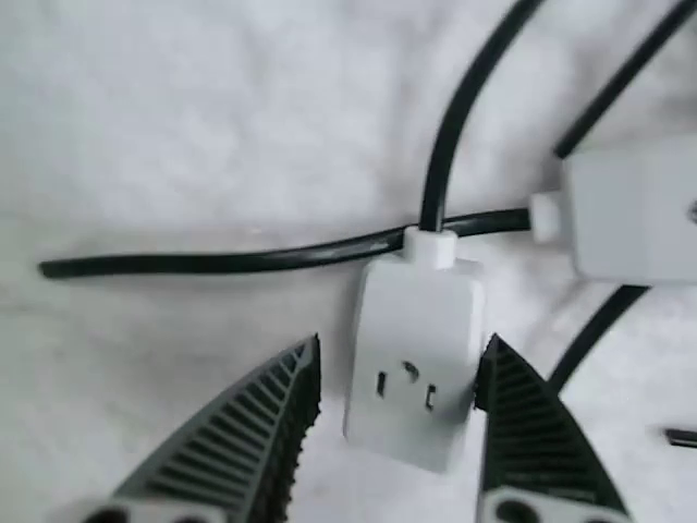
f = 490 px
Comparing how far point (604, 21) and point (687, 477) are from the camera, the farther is point (687, 477).
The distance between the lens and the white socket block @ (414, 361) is five inches.
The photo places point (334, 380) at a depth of six inches.
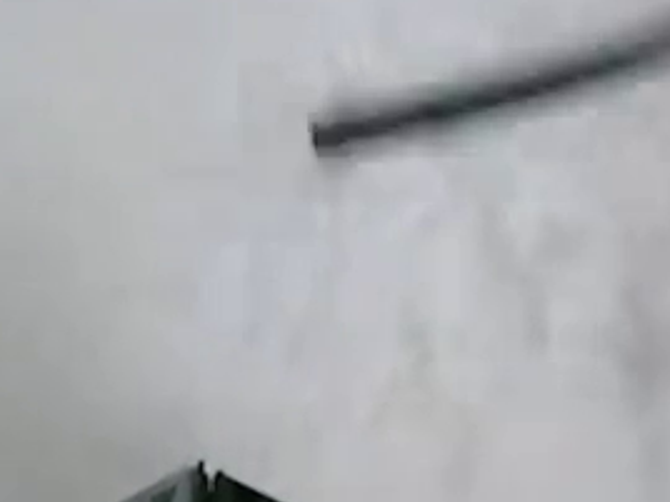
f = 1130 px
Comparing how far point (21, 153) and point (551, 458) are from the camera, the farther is point (21, 153).
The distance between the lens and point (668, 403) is seven inches.
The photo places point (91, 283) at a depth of nine inches.
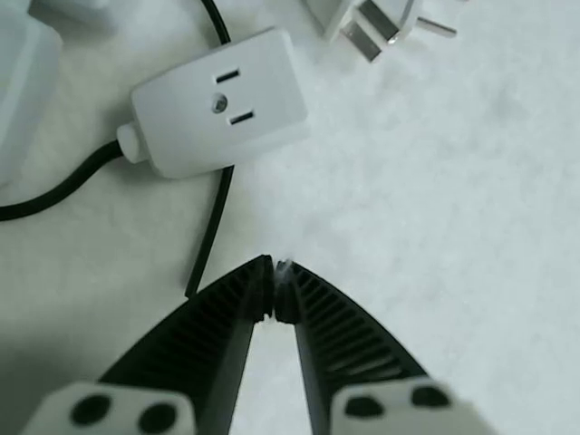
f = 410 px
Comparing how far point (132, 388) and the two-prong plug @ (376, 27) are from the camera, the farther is the two-prong plug @ (376, 27).
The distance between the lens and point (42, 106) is five inches.
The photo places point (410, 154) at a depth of six inches.
